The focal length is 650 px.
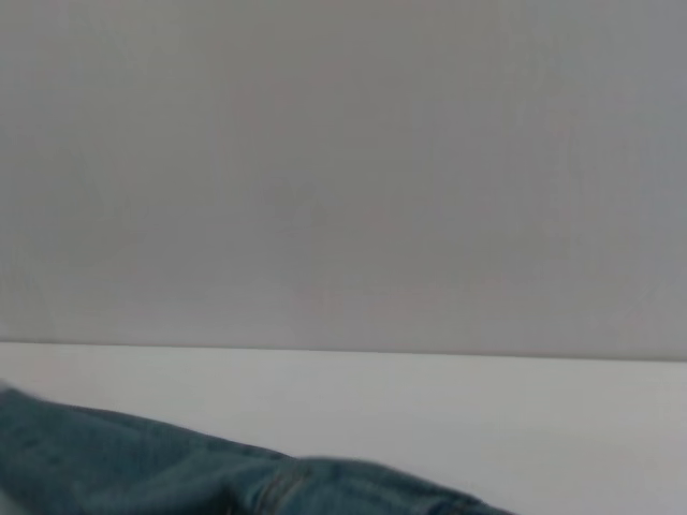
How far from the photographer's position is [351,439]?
0.359m

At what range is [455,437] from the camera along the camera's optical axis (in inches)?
13.25

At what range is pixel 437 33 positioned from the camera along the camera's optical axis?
0.312 metres

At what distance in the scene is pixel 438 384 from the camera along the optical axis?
382mm

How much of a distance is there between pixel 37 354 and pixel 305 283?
1.034ft

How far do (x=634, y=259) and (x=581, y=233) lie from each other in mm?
29

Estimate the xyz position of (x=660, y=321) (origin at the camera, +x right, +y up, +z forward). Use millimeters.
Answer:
(160, -32, 340)

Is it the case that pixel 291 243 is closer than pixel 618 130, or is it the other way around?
pixel 618 130

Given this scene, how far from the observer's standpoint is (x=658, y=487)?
0.274 metres

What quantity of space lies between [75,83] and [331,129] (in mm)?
187

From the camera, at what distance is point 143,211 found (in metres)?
0.467

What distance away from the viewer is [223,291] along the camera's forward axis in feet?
1.554

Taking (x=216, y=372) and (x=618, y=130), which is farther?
(x=216, y=372)

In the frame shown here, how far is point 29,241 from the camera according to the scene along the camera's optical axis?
549 mm

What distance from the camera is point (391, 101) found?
0.340 m

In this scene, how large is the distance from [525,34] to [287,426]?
249 millimetres

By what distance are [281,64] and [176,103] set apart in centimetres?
8.4

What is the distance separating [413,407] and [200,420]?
0.144 m

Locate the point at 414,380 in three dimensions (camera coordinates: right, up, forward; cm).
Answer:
(3.9, -7.3, 39.2)

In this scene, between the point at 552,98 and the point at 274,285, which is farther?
the point at 274,285

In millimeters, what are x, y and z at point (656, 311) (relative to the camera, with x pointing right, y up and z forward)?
(158, -27, 338)
